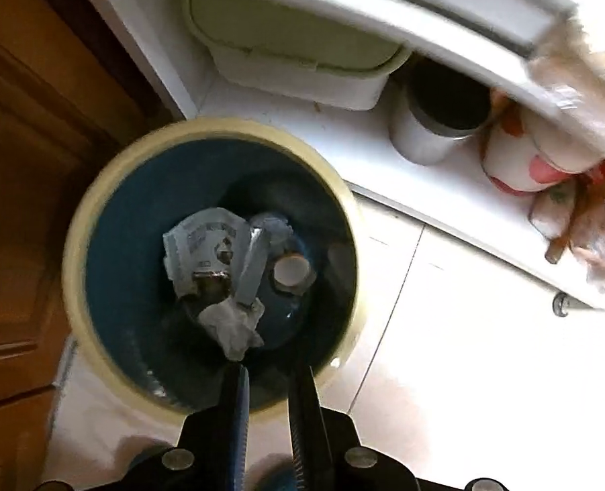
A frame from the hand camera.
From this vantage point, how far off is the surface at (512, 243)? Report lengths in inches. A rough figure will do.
Roughly 18 inches from the viewpoint.
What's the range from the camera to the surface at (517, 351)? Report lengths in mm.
The depth is 555 millimeters.
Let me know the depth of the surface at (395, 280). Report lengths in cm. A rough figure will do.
57 centimeters, roughly.
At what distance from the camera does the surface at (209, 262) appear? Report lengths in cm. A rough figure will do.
Roughly 49 centimeters.
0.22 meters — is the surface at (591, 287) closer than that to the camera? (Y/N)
N
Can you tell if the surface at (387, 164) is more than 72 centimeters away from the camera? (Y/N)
N
